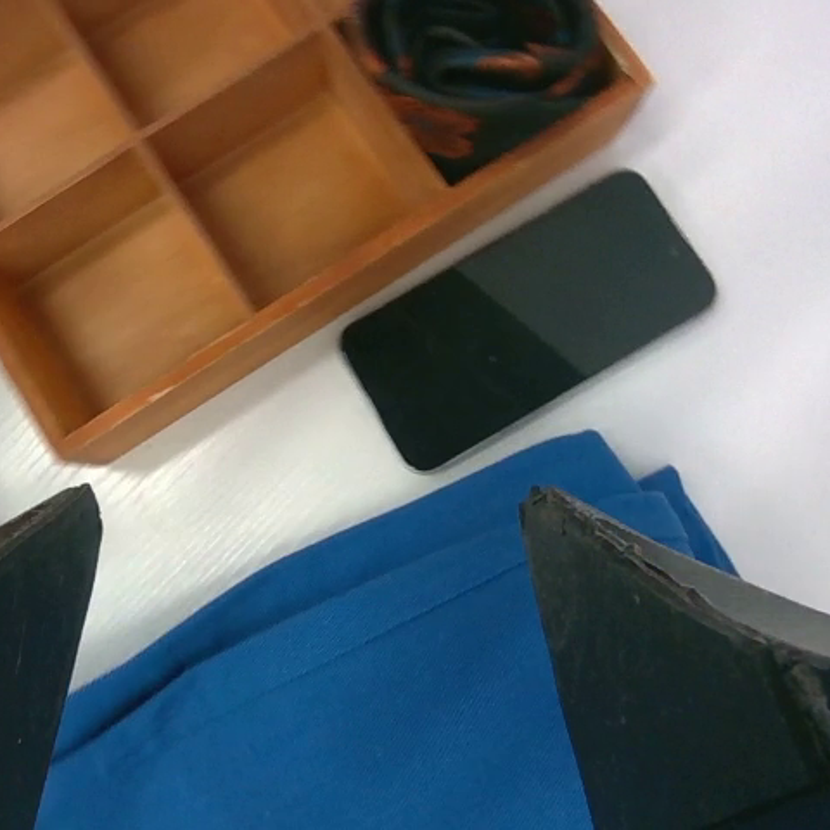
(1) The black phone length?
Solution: roughly 14 cm
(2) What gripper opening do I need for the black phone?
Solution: roughly 7 cm
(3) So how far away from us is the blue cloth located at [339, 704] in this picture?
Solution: roughly 27 cm
